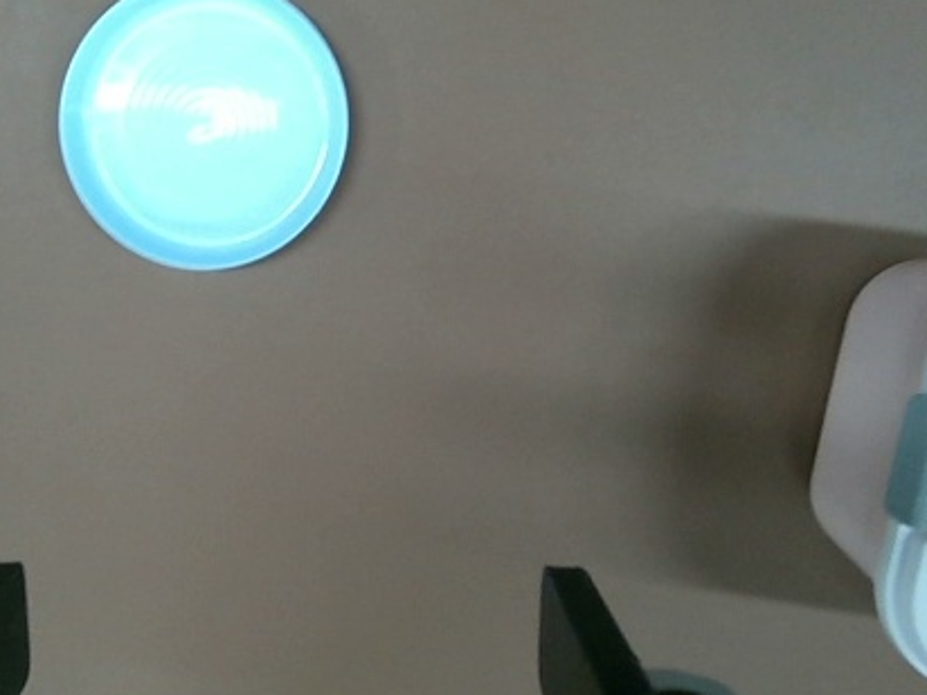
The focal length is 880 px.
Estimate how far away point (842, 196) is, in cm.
55.6
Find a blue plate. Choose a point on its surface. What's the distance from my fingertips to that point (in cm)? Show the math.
Where the fingertips would meet: pixel (283, 615), depth ≈ 16.4 cm
Blue plate: pixel (203, 120), depth ≈ 56.4 cm
Forward = object depth - fingertip depth = 56.4 - 16.4 = 40.0 cm
Right of the fingertips ≈ -7.6 cm
Down from the fingertips ≈ -17.0 cm
Straight-line distance = sqrt(forward^2 + right^2 + down^2) = sqrt(40.0^2 + (-7.6)^2 + (-17.0)^2) = 44.1 cm
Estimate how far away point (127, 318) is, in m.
0.590
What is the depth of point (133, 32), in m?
0.556
